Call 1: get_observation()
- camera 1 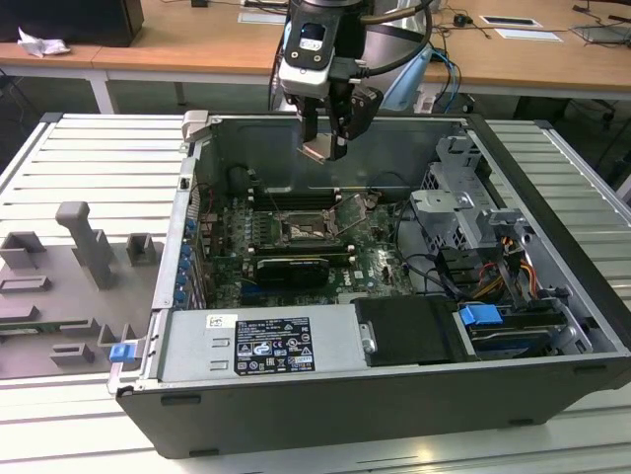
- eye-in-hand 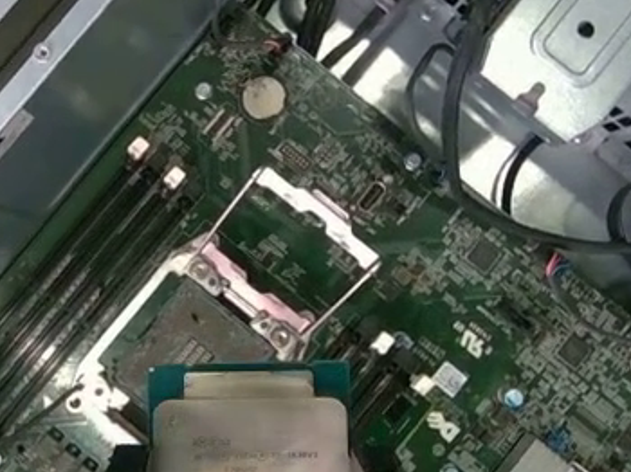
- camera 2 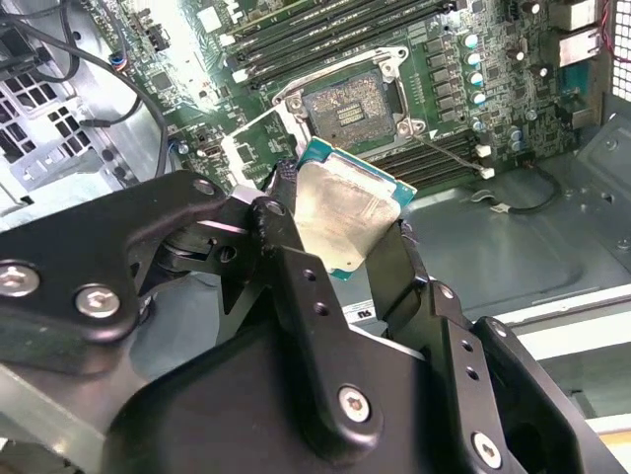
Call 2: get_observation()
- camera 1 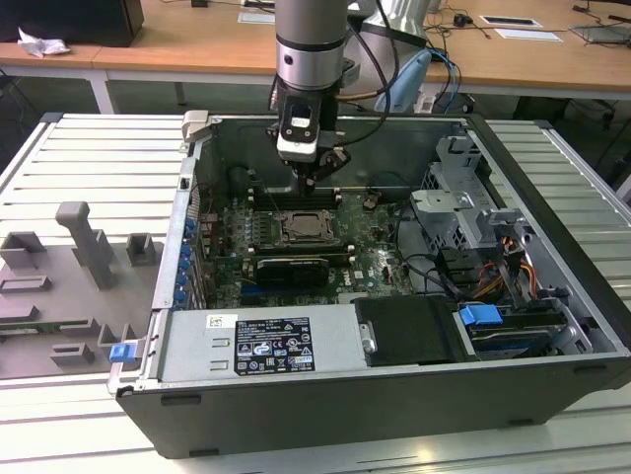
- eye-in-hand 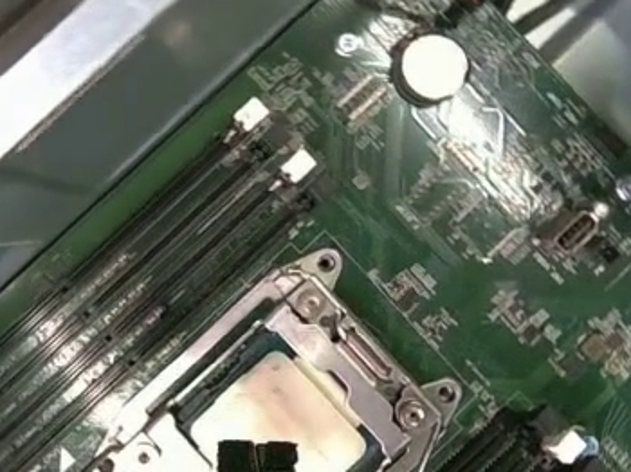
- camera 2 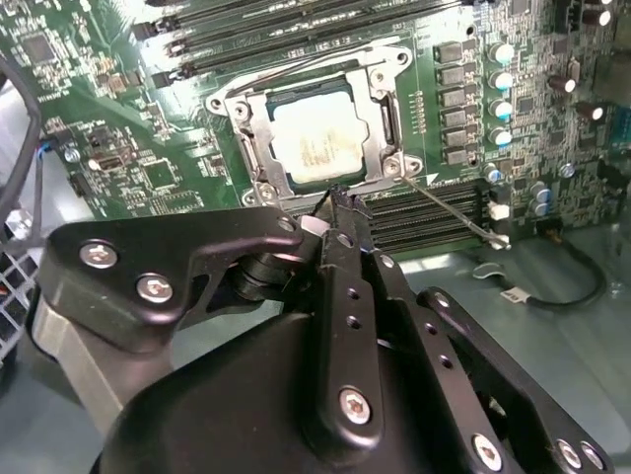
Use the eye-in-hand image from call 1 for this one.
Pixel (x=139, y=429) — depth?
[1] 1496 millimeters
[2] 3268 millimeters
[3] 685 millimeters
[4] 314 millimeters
[4] 314 millimeters
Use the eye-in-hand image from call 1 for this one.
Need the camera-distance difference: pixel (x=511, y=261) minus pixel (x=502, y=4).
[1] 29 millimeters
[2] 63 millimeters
[2] 63 millimeters
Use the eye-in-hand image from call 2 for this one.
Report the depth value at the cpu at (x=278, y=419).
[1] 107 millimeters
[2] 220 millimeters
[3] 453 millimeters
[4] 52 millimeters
[2] 220 millimeters
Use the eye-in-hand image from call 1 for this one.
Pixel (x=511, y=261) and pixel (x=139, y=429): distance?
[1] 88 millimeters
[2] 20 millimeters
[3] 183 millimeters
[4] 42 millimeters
[3] 183 millimeters
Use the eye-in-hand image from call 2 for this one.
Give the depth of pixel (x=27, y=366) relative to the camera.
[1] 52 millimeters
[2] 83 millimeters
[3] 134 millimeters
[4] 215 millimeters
[4] 215 millimeters
